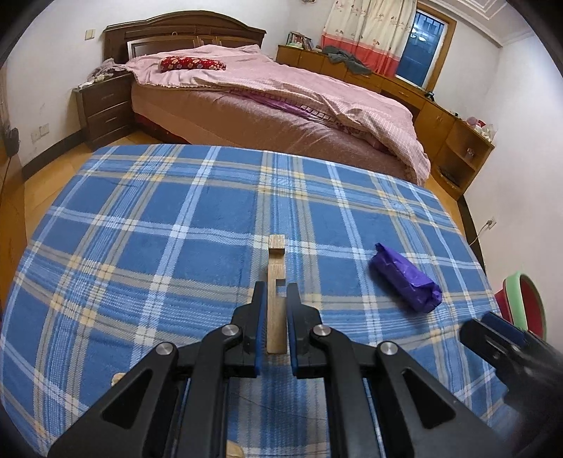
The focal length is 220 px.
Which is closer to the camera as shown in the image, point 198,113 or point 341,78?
point 198,113

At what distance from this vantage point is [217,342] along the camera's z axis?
0.071m

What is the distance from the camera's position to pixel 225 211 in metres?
0.183

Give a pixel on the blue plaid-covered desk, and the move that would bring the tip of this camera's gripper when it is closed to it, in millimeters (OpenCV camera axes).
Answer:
(158, 229), offset (-97, -38, 25)

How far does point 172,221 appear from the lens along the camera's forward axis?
16.4 cm

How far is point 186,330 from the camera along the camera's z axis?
112 mm

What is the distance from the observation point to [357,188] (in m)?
0.256

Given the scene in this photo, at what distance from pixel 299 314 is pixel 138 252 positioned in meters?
0.127

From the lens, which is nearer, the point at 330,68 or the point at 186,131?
the point at 186,131

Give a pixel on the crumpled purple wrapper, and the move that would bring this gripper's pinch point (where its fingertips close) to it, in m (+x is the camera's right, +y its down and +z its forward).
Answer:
(404, 278), offset (0.098, 0.000, 0.015)

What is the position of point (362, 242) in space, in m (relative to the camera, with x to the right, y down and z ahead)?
(0.078, 0.009, 0.193)

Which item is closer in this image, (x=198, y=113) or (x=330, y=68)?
(x=198, y=113)

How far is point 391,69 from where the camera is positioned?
6.967 feet

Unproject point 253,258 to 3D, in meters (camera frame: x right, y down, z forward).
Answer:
(-0.019, 0.018, 0.158)

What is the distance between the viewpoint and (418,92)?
2.082 metres

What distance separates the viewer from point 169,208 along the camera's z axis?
17.3cm

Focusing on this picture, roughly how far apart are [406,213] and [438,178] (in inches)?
95.97

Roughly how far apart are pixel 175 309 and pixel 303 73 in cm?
205.7

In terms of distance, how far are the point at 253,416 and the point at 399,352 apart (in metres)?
0.085

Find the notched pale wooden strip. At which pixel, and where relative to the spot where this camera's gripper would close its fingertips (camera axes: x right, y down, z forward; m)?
[275, 282], offset (-0.002, -0.006, -0.004)
